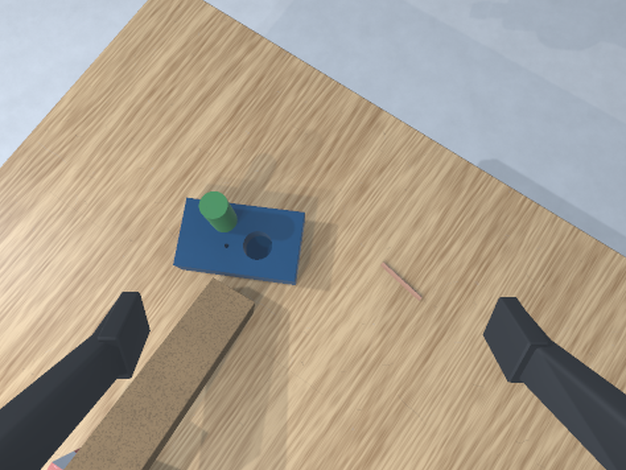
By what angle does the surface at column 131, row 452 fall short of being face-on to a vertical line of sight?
22°.
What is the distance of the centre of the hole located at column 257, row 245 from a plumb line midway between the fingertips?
87 millimeters.
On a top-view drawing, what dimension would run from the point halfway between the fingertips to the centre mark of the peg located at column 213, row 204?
125 millimeters.
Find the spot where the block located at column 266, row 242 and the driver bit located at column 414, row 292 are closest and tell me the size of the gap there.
77 millimeters.
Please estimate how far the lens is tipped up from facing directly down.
14°.
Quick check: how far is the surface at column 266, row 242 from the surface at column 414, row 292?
146 millimeters.
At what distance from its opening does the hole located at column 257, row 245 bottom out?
18 millimeters.
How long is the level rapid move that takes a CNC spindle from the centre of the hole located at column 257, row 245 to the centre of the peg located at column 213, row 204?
39 millimeters.
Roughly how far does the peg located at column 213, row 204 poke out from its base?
43 millimeters.
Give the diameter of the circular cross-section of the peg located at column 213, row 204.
24 millimeters.
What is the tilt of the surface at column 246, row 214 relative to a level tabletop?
0°.
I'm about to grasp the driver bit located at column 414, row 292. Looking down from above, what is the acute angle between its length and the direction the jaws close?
44°.
